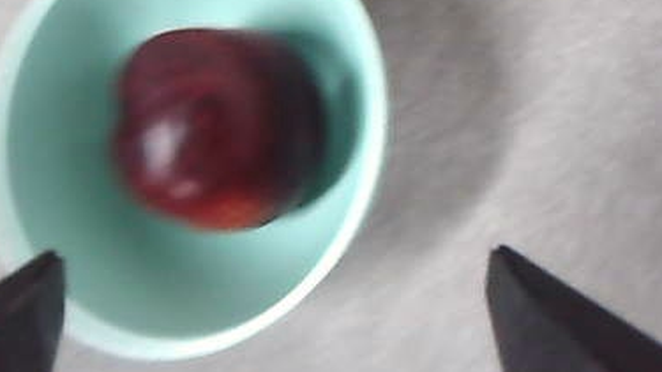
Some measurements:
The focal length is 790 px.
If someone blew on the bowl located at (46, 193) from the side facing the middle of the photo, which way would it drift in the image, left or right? Left
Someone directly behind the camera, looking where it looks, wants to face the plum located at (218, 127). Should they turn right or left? Left
